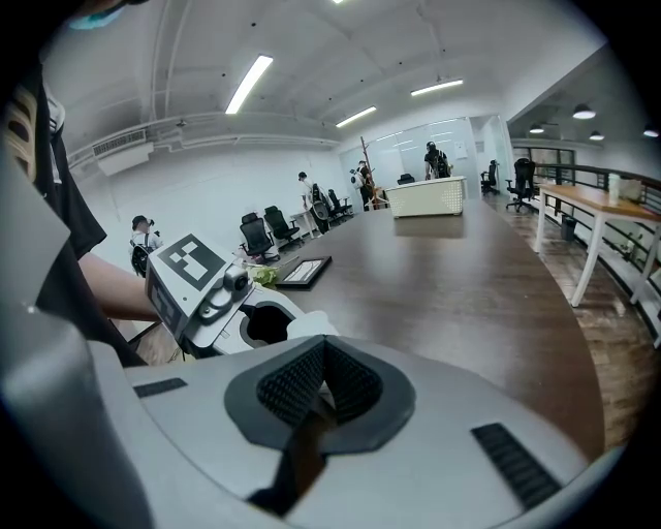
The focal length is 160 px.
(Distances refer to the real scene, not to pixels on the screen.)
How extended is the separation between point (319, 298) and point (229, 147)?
4.41 m

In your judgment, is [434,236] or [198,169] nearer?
[434,236]

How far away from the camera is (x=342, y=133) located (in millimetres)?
4558

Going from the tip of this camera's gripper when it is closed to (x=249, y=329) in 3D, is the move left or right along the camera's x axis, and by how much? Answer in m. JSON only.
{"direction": "left", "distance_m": 0.080}

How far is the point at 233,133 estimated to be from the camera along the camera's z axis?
2560 mm

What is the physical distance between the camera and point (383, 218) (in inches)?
30.97

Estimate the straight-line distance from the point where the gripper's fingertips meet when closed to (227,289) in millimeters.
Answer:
110

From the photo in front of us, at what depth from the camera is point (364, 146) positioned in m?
2.13

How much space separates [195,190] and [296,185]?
2.62 meters

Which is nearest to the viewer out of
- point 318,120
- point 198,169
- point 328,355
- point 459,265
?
point 328,355

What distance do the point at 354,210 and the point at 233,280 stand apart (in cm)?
574.6

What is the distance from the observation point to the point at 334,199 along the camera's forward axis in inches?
183.27

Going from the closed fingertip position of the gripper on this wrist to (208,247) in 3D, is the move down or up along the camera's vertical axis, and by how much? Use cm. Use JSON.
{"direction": "up", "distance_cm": 6.7}

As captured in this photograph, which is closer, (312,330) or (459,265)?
(312,330)

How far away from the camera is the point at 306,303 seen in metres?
0.32

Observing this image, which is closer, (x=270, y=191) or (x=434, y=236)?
(x=434, y=236)

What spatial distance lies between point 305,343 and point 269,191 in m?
4.28

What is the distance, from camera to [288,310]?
0.620 ft

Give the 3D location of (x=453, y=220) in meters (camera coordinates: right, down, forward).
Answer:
(0.474, -0.152, 0.487)

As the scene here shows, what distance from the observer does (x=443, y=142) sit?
2.98 m

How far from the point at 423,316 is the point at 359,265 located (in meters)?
0.22

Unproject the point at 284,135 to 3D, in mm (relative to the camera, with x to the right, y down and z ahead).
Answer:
(-1156, -3289, 3388)

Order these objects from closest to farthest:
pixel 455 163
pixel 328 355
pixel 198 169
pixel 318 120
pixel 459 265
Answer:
pixel 328 355, pixel 459 265, pixel 198 169, pixel 455 163, pixel 318 120

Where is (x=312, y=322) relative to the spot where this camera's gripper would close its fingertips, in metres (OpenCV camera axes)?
(-0.009, 0.010, 0.044)

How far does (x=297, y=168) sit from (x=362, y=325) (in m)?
4.96

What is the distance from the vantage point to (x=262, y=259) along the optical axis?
324.1cm

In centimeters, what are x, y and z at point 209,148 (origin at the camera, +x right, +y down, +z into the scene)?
(-267.8, -252.5, 253.1)
